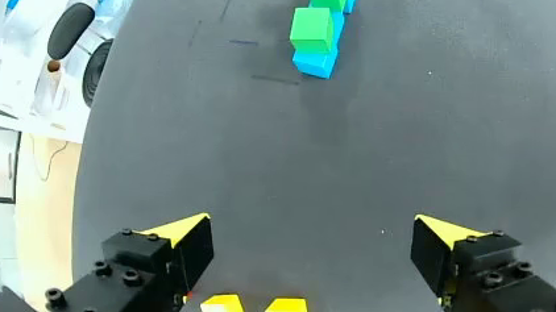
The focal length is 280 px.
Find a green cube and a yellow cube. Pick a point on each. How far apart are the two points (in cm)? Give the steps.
Green cube: at (311, 36), depth ≈ 21.0 cm
Yellow cube: at (223, 310), depth ≈ 20.7 cm
Offset in the image plane ≈ 25.9 cm
Depth offset = 21.0 - 20.7 = 0.3 cm
Distance = √(offset in the image plane² + depth offset²) = √(25.9² + 0.3²) = 25.9 cm
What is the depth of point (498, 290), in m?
0.04
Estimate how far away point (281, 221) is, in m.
0.24
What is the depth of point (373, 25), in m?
0.26
